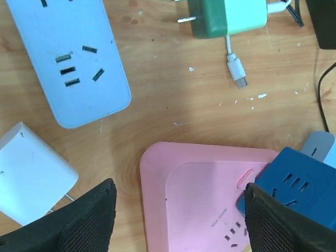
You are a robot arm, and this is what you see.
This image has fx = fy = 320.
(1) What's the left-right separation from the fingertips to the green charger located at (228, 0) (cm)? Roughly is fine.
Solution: Just about 3 centimeters right.
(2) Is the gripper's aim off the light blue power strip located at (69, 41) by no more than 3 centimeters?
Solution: No.
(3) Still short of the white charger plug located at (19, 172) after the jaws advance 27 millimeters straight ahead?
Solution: No.
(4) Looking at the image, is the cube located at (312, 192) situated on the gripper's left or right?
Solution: Right for the cube located at (312, 192).
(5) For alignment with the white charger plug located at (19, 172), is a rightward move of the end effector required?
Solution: No.
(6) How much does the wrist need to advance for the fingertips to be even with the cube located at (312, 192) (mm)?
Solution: About 26 millimeters.
